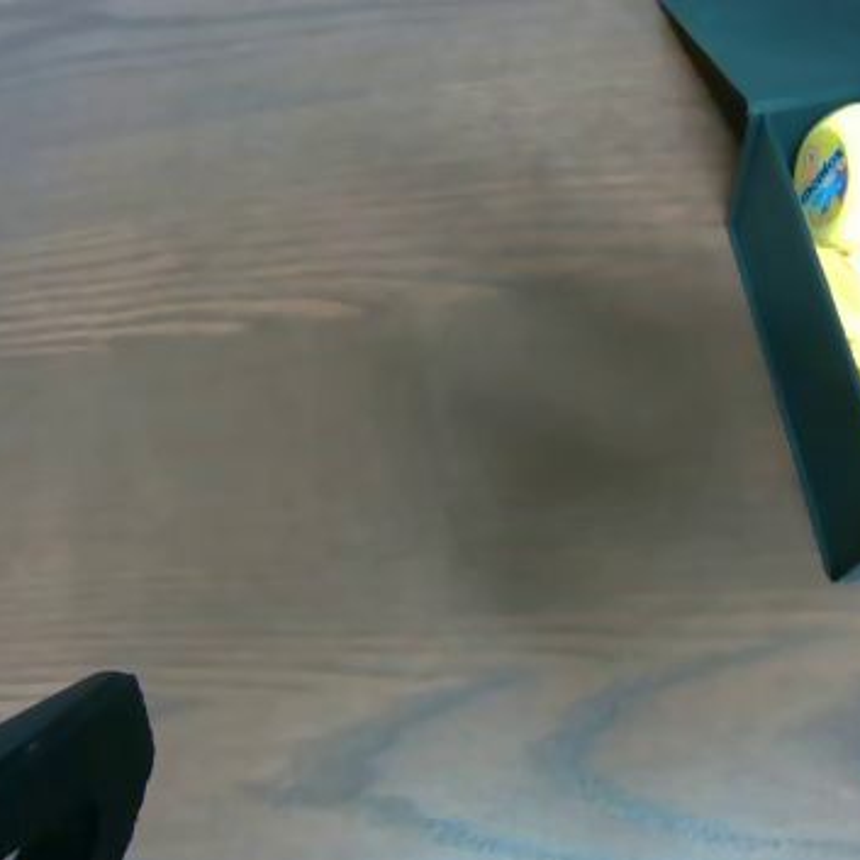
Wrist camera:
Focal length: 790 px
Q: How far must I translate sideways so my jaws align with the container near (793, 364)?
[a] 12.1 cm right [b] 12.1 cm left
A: a
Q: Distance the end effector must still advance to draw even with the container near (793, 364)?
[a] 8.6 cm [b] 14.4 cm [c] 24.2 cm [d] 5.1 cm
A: c
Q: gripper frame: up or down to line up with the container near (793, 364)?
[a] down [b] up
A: a
